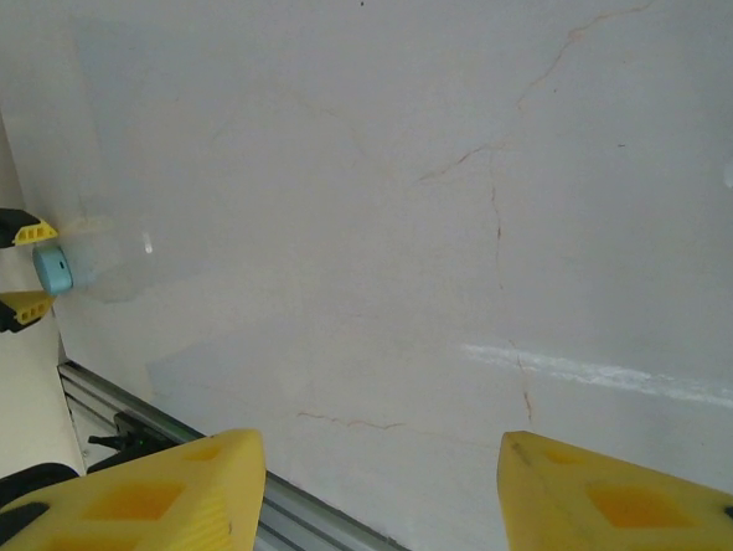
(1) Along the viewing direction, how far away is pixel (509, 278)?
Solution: around 20.1 cm
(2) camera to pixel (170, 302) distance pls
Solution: around 41.7 cm
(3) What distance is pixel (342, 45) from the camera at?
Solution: around 22.8 cm
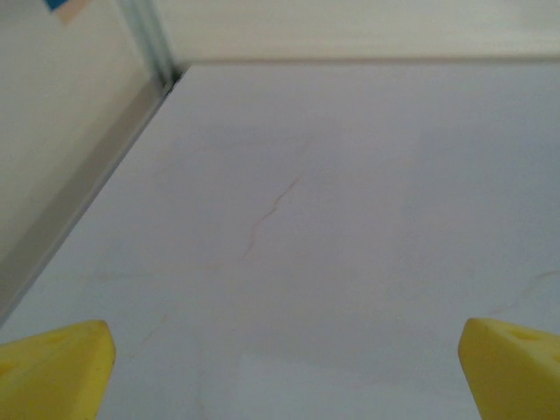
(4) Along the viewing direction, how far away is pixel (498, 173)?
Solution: around 30.6 cm
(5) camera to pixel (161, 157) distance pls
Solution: around 38.4 cm
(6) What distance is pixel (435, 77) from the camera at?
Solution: around 41.0 cm
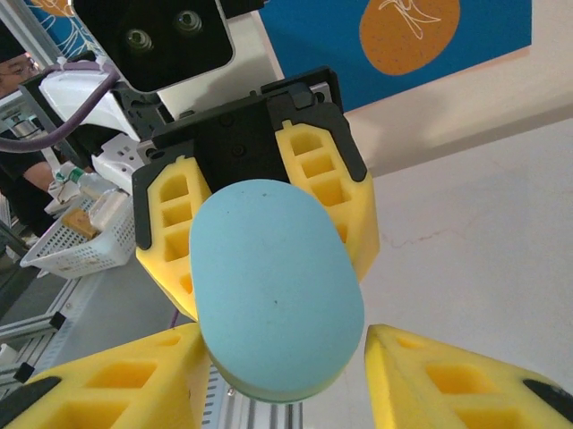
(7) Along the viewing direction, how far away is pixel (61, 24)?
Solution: around 61.8 cm
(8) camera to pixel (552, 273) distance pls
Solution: around 40.9 cm
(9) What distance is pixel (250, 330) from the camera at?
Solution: around 7.4 cm
